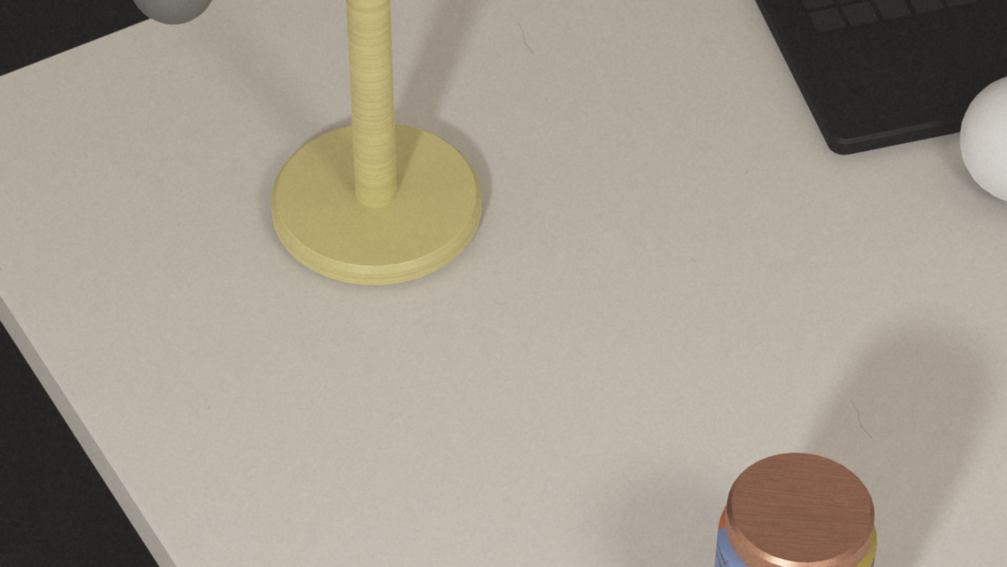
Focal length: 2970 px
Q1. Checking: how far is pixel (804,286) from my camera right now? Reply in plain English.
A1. Estimated at 1.50 m.

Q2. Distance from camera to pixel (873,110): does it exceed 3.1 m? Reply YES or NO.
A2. NO.

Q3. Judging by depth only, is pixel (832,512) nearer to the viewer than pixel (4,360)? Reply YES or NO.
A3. YES.

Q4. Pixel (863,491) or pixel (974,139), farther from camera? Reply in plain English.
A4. pixel (974,139)

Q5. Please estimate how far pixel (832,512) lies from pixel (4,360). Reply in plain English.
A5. Roughly 1.27 m in a straight line.

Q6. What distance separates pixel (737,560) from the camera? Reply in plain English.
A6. That's 1.27 m.

